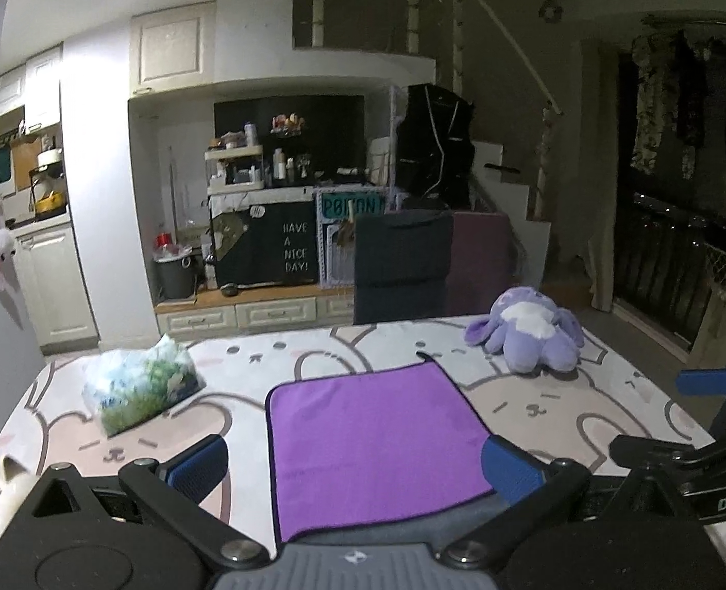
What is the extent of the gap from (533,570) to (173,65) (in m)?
2.224

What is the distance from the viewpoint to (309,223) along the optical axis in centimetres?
219.2

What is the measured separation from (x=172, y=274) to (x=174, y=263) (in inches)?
2.90

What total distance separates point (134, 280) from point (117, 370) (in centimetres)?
180.2

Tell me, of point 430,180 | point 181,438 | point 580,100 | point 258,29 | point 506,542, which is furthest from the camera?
point 580,100

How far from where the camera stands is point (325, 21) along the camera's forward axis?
1.723 meters

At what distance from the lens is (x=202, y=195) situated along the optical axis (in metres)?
2.342

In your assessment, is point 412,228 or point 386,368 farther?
point 412,228

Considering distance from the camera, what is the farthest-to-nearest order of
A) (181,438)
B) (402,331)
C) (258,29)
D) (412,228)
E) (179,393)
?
1. (258,29)
2. (412,228)
3. (402,331)
4. (179,393)
5. (181,438)

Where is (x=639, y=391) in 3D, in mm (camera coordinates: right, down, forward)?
(512, 158, 560)

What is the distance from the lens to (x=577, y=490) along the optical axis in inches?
2.94

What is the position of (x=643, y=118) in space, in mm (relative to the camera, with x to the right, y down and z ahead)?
(1540, -1052, 1552)

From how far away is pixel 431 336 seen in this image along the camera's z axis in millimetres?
737

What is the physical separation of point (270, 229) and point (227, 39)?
44.70 inches

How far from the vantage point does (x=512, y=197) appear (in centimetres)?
230.7

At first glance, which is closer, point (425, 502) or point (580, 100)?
point (425, 502)

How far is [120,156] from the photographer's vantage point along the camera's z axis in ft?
5.564

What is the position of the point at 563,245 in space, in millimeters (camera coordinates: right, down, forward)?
(1697, -468, 2956)

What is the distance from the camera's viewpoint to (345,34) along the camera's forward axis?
1780mm

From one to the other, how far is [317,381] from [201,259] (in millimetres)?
1972

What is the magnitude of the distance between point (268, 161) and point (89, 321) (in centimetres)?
149.9

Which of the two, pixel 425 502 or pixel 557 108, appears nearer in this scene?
pixel 425 502

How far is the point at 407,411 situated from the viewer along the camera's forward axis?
1.719 ft
